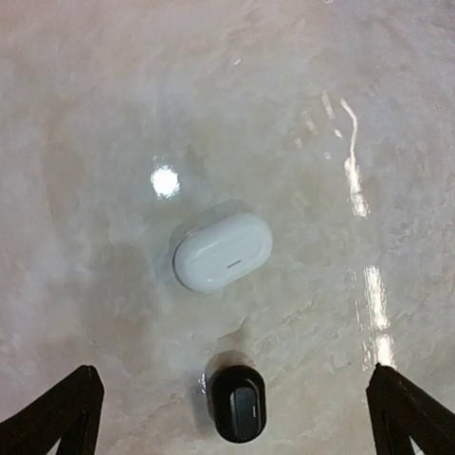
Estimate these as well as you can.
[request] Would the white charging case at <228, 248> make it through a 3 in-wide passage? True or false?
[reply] True
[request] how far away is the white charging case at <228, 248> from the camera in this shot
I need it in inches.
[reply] 8.4
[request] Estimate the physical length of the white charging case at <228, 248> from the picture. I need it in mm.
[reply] 70
